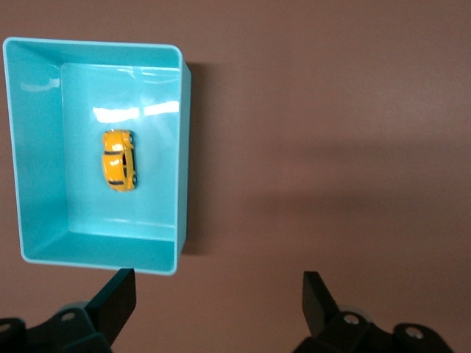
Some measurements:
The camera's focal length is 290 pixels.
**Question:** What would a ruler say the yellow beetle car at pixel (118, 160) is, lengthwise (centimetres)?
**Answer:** 10.1 centimetres

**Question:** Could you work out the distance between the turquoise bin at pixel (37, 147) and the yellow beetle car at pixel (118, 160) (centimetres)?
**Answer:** 11.8 centimetres

